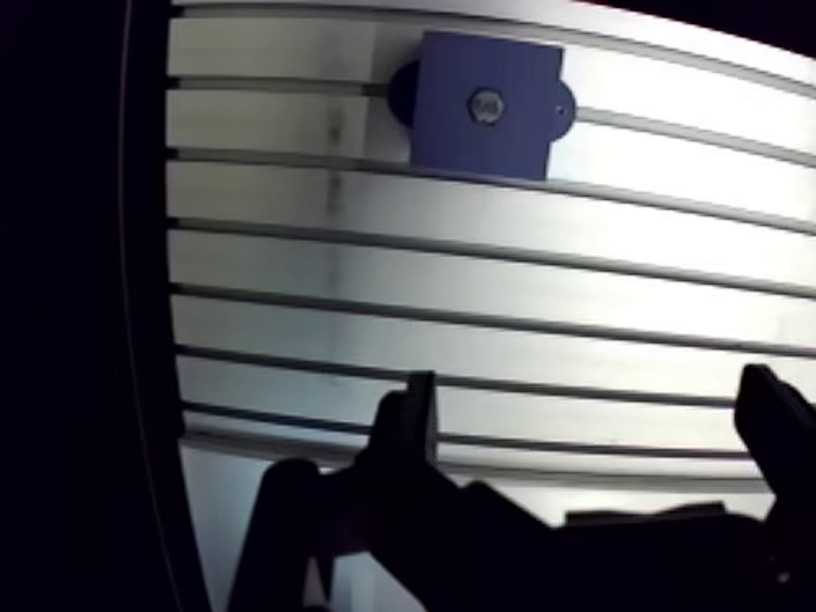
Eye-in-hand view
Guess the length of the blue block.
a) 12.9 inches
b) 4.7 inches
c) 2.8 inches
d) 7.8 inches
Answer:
b
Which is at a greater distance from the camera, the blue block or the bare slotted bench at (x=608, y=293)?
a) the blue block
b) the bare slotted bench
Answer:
b
